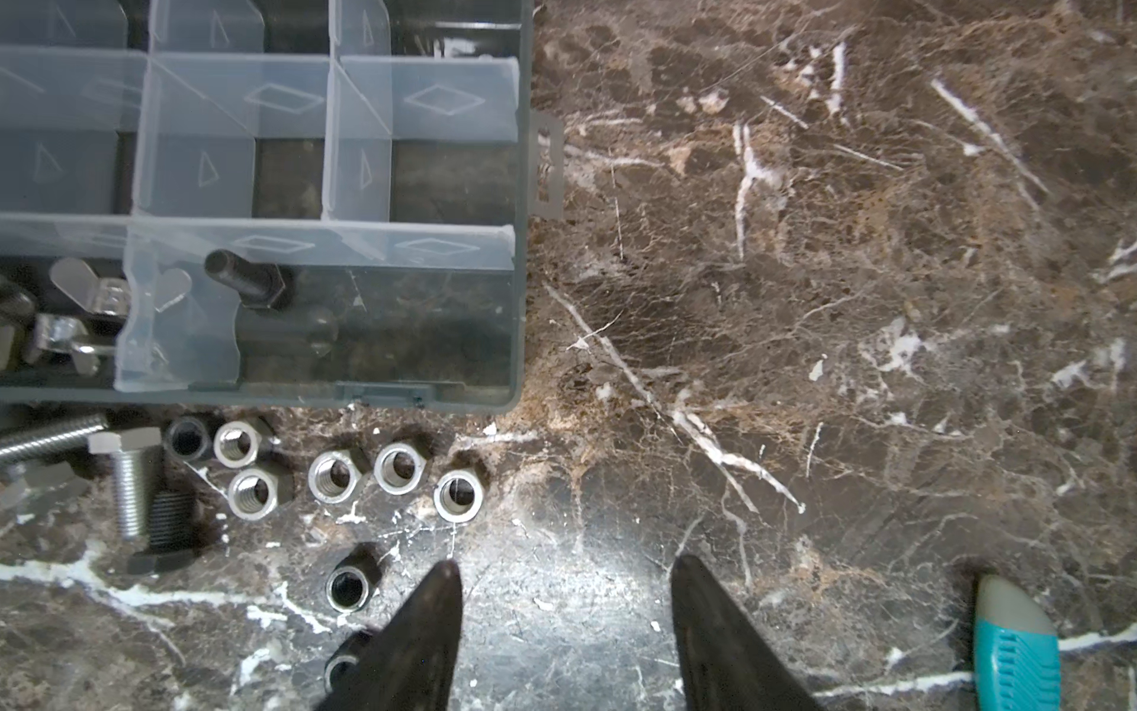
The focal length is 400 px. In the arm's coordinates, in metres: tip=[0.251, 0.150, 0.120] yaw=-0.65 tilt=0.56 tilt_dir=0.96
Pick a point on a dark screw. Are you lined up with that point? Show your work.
Dark screw: at (254, 279)
Spot straight below the gripper: (568, 478)
Error right in the picture ≈ -0.146 m
Error up in the picture ≈ 0.090 m
Picture right, in the arm's axes = (cos(yaw), sin(yaw)) = (cos(-0.65), sin(-0.65)) = (0.796, -0.605)
Picture up, in the arm's axes = (-sin(yaw), cos(yaw)) = (0.605, 0.796)
Move = error right * picture right + error up * picture up = -0.146 * (0.796, -0.605) + 0.090 * (0.605, 0.796) = (-0.062, 0.160) m
Goal = tip + move = (0.251, 0.150) + (-0.062, 0.160) = (0.189, 0.310) m
Length of the move = sqrt((-0.062)^2 + 0.160^2) = 0.172 m
Lined up (within 0.02 m)? 0.172 >= 0.02, so no
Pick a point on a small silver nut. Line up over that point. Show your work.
Small silver nut: at (243, 440)
Spot straight below the gripper: (568, 478)
Error right in the picture ≈ -0.167 m
Error up in the picture ≈ 0.019 m
Picture right, in the arm's axes = (cos(yaw), sin(yaw)) = (cos(-0.65), sin(-0.65)) = (0.796, -0.605)
Picture up, in the arm's axes = (-sin(yaw), cos(yaw)) = (0.605, 0.796)
Move = error right * picture right + error up * picture up = -0.167 * (0.796, -0.605) + 0.019 * (0.605, 0.796) = (-0.121, 0.116) m
Goal = tip + move = (0.251, 0.150) + (-0.121, 0.116) = (0.130, 0.266) m
Length of the move = sqrt((-0.121)^2 + 0.116^2) = 0.168 m
Already lined up (within 0.02 m)? 0.168 >= 0.02, so no
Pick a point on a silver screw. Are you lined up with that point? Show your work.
Silver screw: at (132, 448)
Spot straight below the gripper: (568, 478)
Error right in the picture ≈ -0.201 m
Error up in the picture ≈ 0.018 m
Picture right, in the arm's axes = (cos(yaw), sin(yaw)) = (cos(-0.65), sin(-0.65)) = (0.796, -0.605)
Picture up, in the arm's axes = (-sin(yaw), cos(yaw)) = (0.605, 0.796)
Move = error right * picture right + error up * picture up = -0.201 * (0.796, -0.605) + 0.018 * (0.605, 0.796) = (-0.149, 0.136) m
Goal = tip + move = (0.251, 0.150) + (-0.149, 0.136) = (0.102, 0.286) m
Length of the move = sqrt((-0.149)^2 + 0.136^2) = 0.202 m
Lined up (within 0.02 m)? 0.202 >= 0.02, so no
